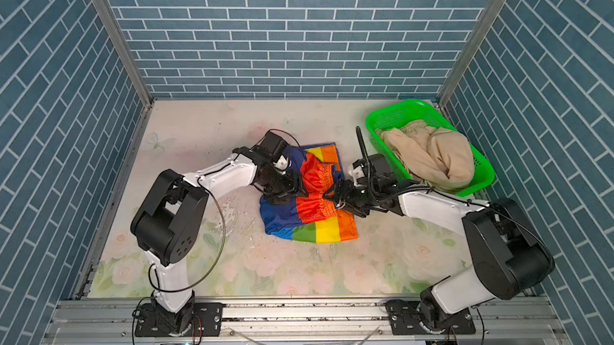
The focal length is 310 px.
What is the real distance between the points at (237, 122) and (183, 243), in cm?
69.1
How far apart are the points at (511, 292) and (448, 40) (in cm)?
86.5
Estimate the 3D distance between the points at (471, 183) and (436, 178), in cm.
13.6
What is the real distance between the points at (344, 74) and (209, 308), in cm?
87.8
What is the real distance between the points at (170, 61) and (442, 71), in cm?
102.2
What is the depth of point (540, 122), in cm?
79.8
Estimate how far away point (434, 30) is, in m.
1.05
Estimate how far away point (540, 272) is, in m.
0.46
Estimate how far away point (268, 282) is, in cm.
81.1
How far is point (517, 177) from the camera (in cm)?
88.0
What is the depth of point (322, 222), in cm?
88.1
